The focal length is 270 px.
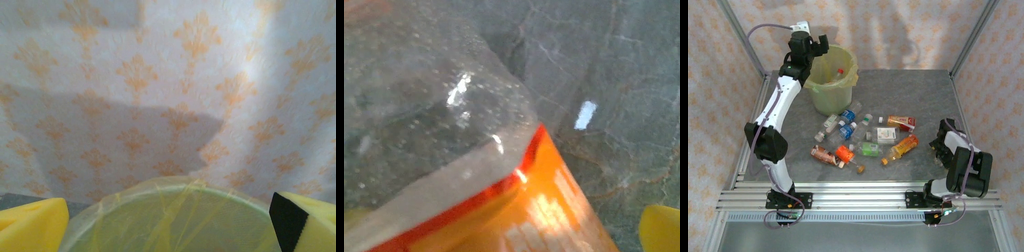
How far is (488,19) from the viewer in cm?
8.2

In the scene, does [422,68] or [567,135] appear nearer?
[422,68]

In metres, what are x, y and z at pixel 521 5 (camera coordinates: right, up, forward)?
(0.003, 0.037, 0.082)

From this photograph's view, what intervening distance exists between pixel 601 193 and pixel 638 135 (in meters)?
0.025

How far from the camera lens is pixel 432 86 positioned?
0.235 ft

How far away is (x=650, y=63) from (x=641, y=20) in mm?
14

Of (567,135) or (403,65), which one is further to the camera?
(567,135)

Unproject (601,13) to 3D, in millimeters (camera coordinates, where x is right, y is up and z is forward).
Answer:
(29, 36, 85)

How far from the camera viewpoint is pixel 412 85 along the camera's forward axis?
0.071 m

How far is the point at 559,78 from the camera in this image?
88mm

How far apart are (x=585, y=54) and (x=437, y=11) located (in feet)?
0.158

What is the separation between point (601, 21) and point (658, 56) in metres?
0.024

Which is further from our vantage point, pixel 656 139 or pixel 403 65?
pixel 656 139

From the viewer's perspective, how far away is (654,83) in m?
0.093

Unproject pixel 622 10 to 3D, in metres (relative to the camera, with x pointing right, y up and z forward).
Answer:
(0.036, 0.037, 0.086)

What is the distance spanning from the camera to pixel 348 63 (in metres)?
0.069

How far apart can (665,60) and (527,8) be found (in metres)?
0.050

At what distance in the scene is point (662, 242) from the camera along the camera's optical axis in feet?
0.276

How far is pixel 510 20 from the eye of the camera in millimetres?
83

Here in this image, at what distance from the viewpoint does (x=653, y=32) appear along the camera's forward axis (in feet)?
0.291
